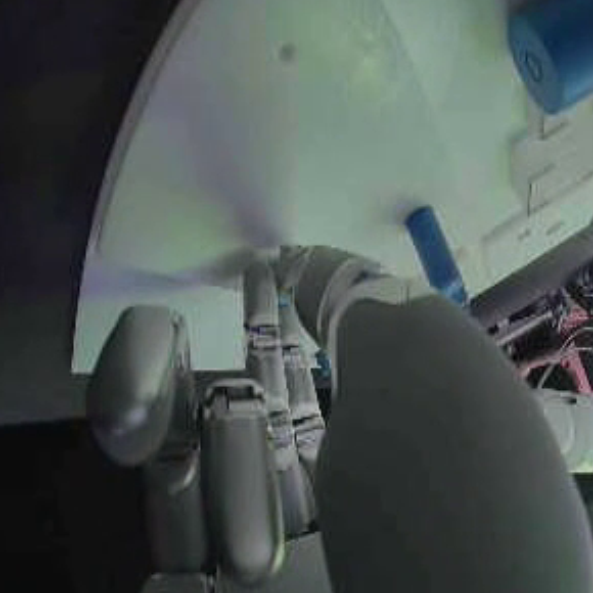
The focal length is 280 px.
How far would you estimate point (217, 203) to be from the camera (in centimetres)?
10.5

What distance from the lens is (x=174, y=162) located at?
87 mm

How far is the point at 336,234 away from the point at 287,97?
0.069 meters

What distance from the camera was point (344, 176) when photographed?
0.373ft

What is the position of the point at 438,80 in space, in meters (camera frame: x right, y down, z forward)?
(0.049, -0.069, 0.087)

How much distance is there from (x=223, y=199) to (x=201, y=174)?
13 millimetres

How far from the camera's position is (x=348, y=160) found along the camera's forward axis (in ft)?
0.354

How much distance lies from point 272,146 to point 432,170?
0.079 meters

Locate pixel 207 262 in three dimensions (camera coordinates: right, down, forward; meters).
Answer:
(-0.041, -0.013, 0.127)

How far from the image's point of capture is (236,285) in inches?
5.81

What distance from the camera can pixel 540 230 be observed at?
0.663 feet

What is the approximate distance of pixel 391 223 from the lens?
14.7cm

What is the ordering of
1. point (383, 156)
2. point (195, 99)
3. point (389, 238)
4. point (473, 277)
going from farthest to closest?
1. point (473, 277)
2. point (389, 238)
3. point (383, 156)
4. point (195, 99)

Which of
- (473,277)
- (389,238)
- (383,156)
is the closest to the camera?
(383,156)

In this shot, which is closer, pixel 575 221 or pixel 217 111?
pixel 217 111

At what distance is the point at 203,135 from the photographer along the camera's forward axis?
84 millimetres

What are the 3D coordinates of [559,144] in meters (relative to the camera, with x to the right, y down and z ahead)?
(0.136, -0.078, 0.101)

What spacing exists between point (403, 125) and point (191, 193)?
0.083 metres

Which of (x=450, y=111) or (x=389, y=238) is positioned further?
(x=389, y=238)

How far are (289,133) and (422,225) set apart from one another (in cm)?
7.8

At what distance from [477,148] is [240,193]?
11.5 centimetres

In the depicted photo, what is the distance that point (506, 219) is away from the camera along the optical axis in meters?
0.180

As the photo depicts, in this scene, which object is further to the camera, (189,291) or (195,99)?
(189,291)
